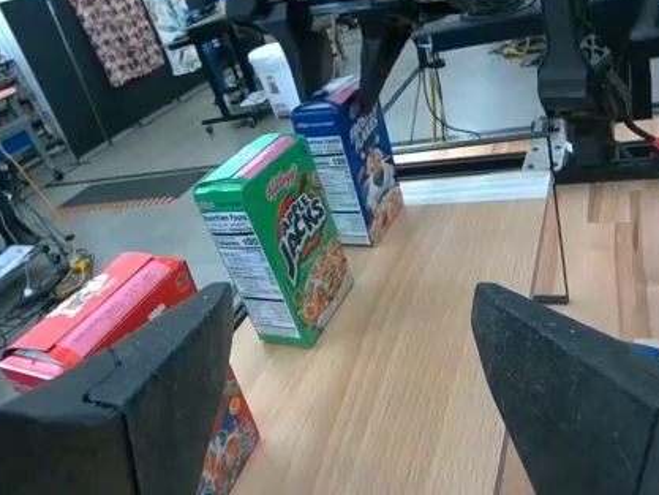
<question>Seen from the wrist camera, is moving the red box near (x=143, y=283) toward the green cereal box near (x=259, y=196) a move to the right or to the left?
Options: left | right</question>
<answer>right</answer>
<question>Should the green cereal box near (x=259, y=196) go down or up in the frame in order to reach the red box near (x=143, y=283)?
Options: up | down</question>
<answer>down</answer>
